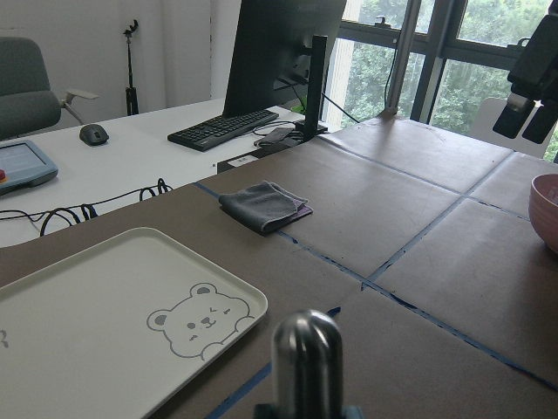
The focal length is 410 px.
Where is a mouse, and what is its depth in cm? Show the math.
Position in the image: (92, 133)
Endpoints: (85, 143), (101, 127)
Apparent size = sqrt((101 - 85)**2 + (143 - 127)**2) = 23 px
Real size ~ 6.9 cm
Distance from the camera = focal length * real size / apparent size = 410 * 6.9 / 23 = 123.0 cm
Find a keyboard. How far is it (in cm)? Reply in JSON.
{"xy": [221, 127], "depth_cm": 131.7}
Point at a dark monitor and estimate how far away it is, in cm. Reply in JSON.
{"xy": [280, 44], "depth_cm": 105.5}
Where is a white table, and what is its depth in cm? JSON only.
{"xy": [130, 161], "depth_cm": 108.8}
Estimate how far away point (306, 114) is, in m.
1.223
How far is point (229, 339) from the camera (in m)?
0.469
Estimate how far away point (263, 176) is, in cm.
84.9
